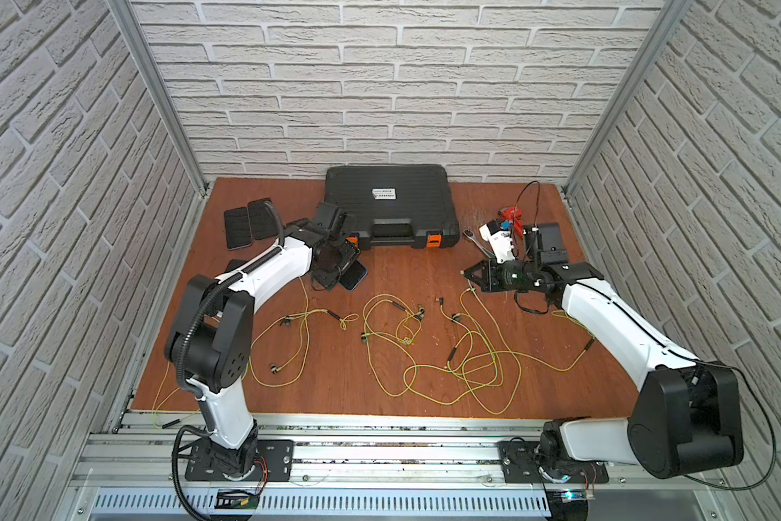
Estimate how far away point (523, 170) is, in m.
1.23
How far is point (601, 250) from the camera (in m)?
1.12
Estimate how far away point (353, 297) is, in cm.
99.1
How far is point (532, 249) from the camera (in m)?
0.70
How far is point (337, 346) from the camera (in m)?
0.91
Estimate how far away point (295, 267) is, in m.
0.63
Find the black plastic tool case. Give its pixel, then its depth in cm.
(397, 205), 110.7 cm
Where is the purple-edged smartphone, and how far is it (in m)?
(237, 229), 1.112 m
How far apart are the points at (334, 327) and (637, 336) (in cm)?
62.0
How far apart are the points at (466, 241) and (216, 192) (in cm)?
78.1
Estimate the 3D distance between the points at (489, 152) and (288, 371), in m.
0.84
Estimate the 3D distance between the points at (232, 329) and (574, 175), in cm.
112.8
